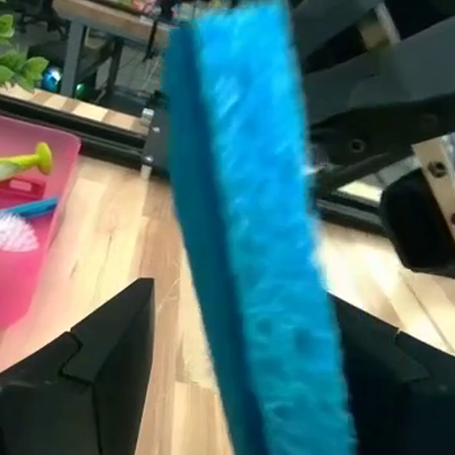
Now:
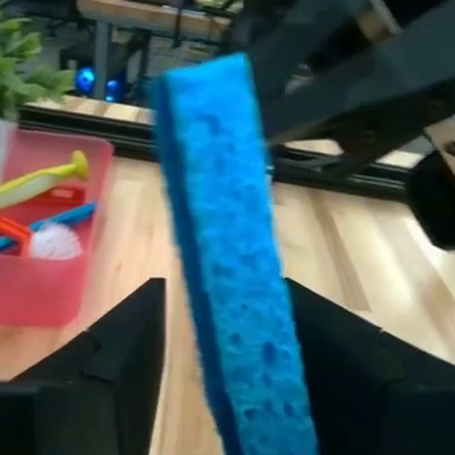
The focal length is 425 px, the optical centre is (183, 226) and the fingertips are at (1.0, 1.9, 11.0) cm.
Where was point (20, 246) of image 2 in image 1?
out of view
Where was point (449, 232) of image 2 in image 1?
[420, 253]
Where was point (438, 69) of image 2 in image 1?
[441, 83]
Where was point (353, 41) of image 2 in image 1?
[351, 48]
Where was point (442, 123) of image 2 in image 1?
[429, 142]
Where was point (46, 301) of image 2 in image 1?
out of view
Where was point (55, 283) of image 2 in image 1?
[5, 277]
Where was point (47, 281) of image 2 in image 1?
out of view
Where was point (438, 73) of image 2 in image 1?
[440, 87]
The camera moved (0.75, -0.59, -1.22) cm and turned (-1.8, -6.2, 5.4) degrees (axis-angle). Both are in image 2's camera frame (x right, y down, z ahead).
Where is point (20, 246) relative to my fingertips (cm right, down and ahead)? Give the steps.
In image 1: out of view, so can't triangulate
Depth by eye ≈ 33.1 cm
Right of the camera = (x - centre x) · depth / focal length = (20 - 183) · 33.1 / 425 = -12.7 cm
Down from the camera = (y - centre y) · depth / focal length = (246 - 226) · 33.1 / 425 = 1.6 cm
From the fingertips = (right, down, depth) - fingertips = (-12.7, 1.6, 33.1) - (1.0, 1.9, 11.0) = (-13.7, -0.3, 22.1) cm
Would closing now pinch that exact spot? no
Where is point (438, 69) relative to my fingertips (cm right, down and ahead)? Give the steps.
In image 1: (441, 83)
Lens distortion: small
Without the rotation = (441, 83) rotated by (1.8, 6.2, -5.4) degrees = (495, 28)
Shift in x = 495 - 438 = 57 px
Pixels from centre = 495 - 183 = 312 px
Depth = (focal length · move right - pixels from centre · move ahead) / shift = (425 · 0.75 - 312 · (-1.22)) / 57 = (318.75 - (-380.64)) / 57 = 699.39 / 57 = 12.3 cm
Right of the camera = (x - centre x) · depth / focal length = (438 - 183) · 12.3 / 425 = 7.4 cm
Down from the camera = (y - centre y) · depth / focal length = (69 - 226) · 12.3 / 425 = -4.5 cm
From the fingertips = (right, down, depth) - fingertips = (7.4, -4.5, 12.3) - (1.0, 1.9, 11.0) = (6.4, -6.4, 1.3) cm
Would closing now pinch that exact spot? no
